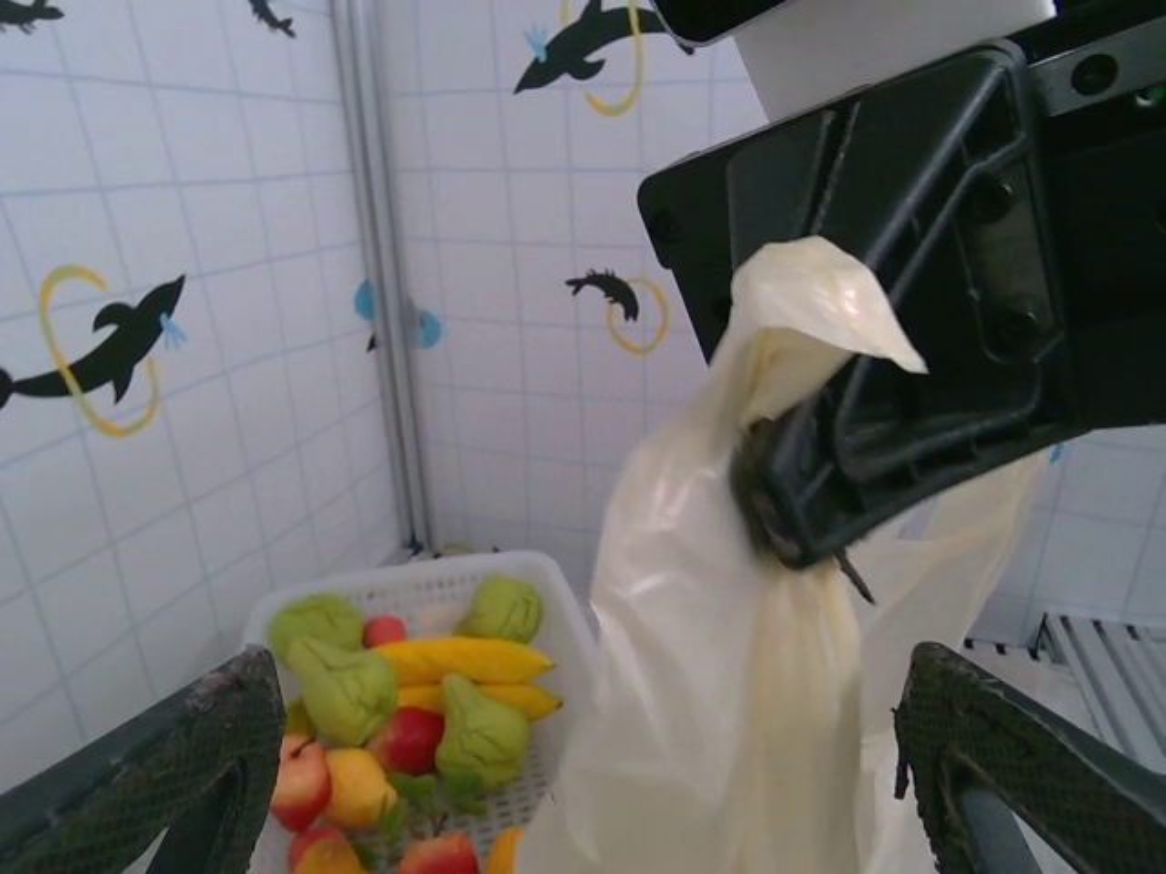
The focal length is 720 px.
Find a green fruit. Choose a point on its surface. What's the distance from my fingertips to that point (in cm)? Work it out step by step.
Where the fingertips would meet: at (590, 686), depth: about 9.6 cm
Green fruit: at (487, 732), depth: about 51.7 cm
Ahead = object depth - fingertip depth = 51.7 - 9.6 = 42.1 cm
Right of the fingertips: about -6.9 cm
Down from the fingertips: about 17.9 cm
Straight-line distance = sqrt(ahead^2 + right^2 + down^2) = sqrt(42.1^2 + (-6.9)^2 + 17.9^2) = 46.3 cm
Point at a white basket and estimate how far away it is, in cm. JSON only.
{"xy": [427, 592], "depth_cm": 65.5}
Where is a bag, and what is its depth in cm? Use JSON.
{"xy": [726, 751], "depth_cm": 8.3}
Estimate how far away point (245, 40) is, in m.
0.61
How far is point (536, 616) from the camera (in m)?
0.62
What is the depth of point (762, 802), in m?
0.09
